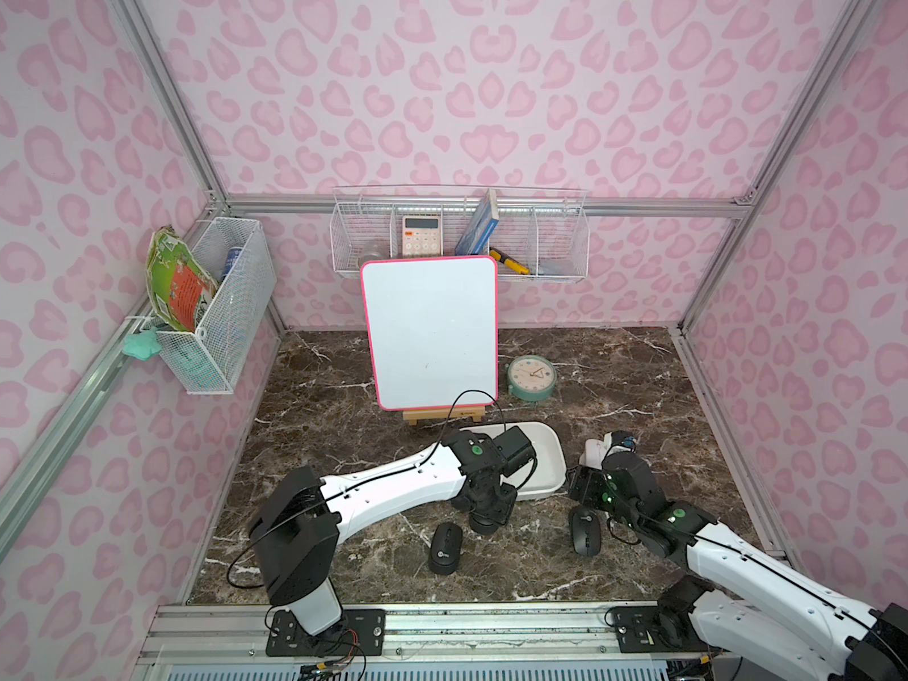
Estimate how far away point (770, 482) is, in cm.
95.8
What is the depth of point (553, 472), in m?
0.936
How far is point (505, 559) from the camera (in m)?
0.831
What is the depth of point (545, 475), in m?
0.944
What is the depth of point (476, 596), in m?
0.792
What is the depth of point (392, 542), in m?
0.855
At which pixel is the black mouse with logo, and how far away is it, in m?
(448, 538), 0.839 m
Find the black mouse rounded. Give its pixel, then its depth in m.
(587, 522), 0.849 m
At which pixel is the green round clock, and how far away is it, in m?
(531, 378), 1.080 m
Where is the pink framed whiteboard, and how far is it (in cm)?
(423, 361), 94.2 cm
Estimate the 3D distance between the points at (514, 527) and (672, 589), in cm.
29.9
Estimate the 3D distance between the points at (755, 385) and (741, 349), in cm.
9.6
